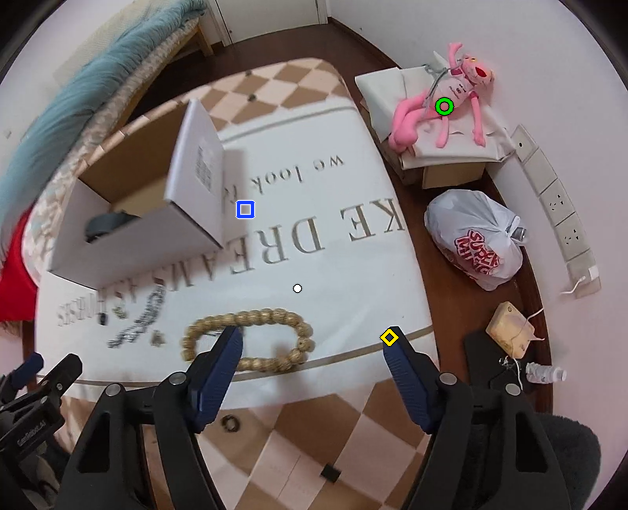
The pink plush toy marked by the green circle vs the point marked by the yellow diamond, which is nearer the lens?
the point marked by the yellow diamond
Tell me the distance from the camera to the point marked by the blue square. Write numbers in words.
nineteen centimetres
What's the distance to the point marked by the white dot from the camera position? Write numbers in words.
sixteen centimetres
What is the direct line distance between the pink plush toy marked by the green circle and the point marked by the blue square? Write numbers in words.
sixty-five centimetres
